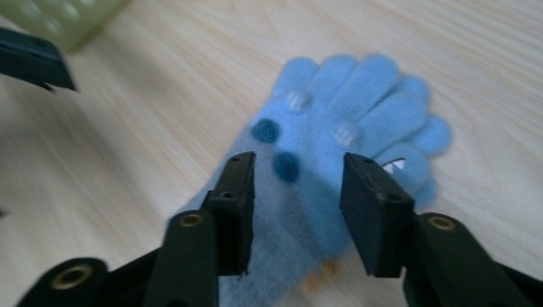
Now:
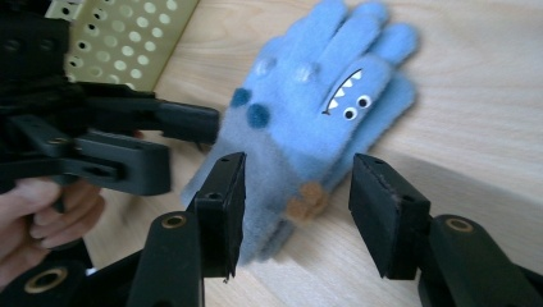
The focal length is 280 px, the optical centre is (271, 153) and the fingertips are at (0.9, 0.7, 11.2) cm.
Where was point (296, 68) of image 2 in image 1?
[337, 124]
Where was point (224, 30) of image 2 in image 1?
[231, 2]
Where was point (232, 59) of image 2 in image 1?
[235, 46]
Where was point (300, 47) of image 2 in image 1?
[343, 99]
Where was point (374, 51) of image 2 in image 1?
[414, 139]
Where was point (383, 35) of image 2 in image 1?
[425, 125]
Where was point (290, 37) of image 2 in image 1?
[329, 75]
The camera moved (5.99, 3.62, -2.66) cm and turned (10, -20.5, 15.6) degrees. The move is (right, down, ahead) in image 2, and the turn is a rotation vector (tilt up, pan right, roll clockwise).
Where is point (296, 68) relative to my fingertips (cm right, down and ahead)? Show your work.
Same point in image 1: (337, 124)
Lens distortion: small
Corrected for the turn = (337, 124) rotated by (-10, 20.5, -15.6) degrees = (450, 138)
Parallax in x = 450 − 296 = 154 px
Pixels from centre = 450 − 271 = 179 px
Depth = (focal length × move right − pixels from centre × move ahead) ÷ parallax = (280 × 5.99 − 179 × (-2.66)) ÷ 154 = (1677.2 − (-476.14)) ÷ 154 = 2153.34 ÷ 154 = 14.0 cm
Right of the camera = (x − centre x) × depth ÷ focal length = (296 − 271) × 14.0 ÷ 280 = 1.2 cm
Down from the camera = (y − centre y) × depth ÷ focal length = (68 − 153) × 14.0 ÷ 280 = -4.2 cm
Offset = (right, down, depth) − fingertips = (1.2, -4.2, 14.0) − (0.9, 0.7, 11.2) = (0.3, -4.9, 2.8) cm
Between the fingers? no
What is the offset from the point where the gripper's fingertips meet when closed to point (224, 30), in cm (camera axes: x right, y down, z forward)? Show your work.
Same point in image 1: (231, 2)
Lens distortion: small
Corrected for the turn = (231, 2) rotated by (-10, 20.5, -15.6) degrees = (300, 63)
Parallax in x = 300 − 224 = 76 px
Pixels from centre = 300 − 271 = 29 px
Depth = (focal length × move right − pixels from centre × move ahead) ÷ parallax = (280 × 5.99 − 29 × (-2.66)) ÷ 76 = (1677.2 − (-77.14)) ÷ 76 = 1754.34 ÷ 76 = 23.1 cm
Right of the camera = (x − centre x) × depth ÷ focal length = (224 − 271) × 23.1 ÷ 280 = -3.9 cm
Down from the camera = (y − centre y) × depth ÷ focal length = (30 − 153) × 23.1 ÷ 280 = -10.1 cm
Offset = (right, down, depth) − fingertips = (-3.9, -10.1, 23.1) − (0.9, 0.7, 11.2) = (-4.8, -10.8, 11.9) cm
Between the fingers? no
